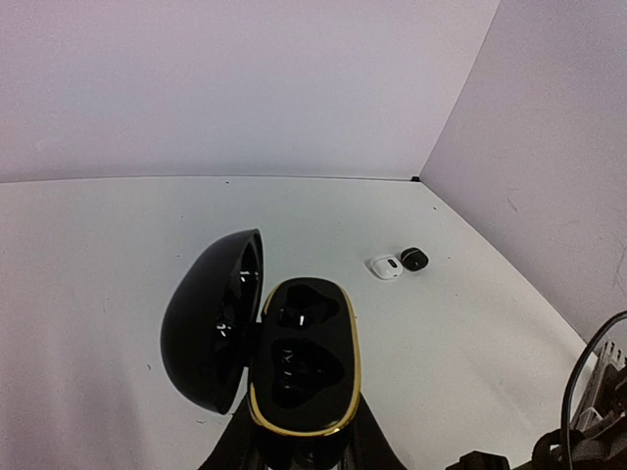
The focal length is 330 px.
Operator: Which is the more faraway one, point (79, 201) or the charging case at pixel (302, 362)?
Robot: point (79, 201)
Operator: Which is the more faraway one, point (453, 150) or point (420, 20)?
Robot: point (453, 150)
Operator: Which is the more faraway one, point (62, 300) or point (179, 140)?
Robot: point (179, 140)
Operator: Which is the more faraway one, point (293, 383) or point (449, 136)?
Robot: point (449, 136)
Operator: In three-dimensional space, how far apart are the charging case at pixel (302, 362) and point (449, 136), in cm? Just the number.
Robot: 98
